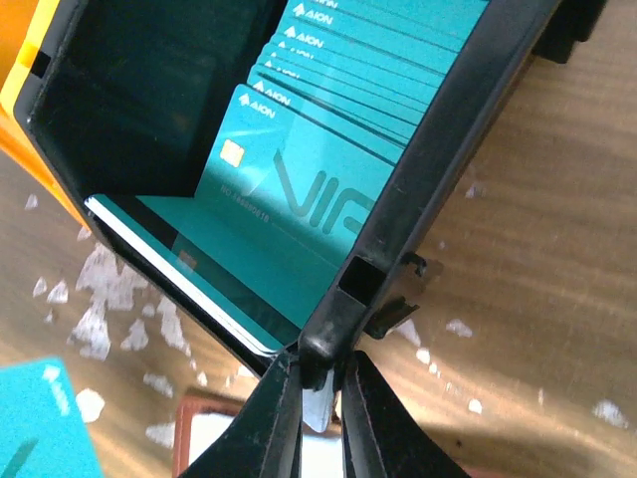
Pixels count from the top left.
Find the depth of pixel [229, 271]. Report lengths in cm. Roughly is fine.
12 centimeters
ok so pixel [231, 114] and pixel [16, 143], which one is further away from the camera in this shot
pixel [16, 143]
How far from the camera would you say pixel [204, 258] is? Report lengths in cm. Roughly is fine.
12 centimeters
Give me the depth of pixel [514, 226]. Report lengths in cm. Roughly is fine.
13 centimeters
the depth at pixel [597, 142]? Report lengths in cm. Roughly is fine.
13 centimeters
I want to know how far pixel [229, 271] is from pixel [514, 226]. Report lengths in cm. Roughly is fine.
10 centimeters
Estimate depth: pixel [60, 437]. Report lengths in cm. Roughly is fine.
13 centimeters
what is distance between pixel [16, 143] and pixel [204, 258]
Report lengths in cm. Roughly is fine.
13 centimeters
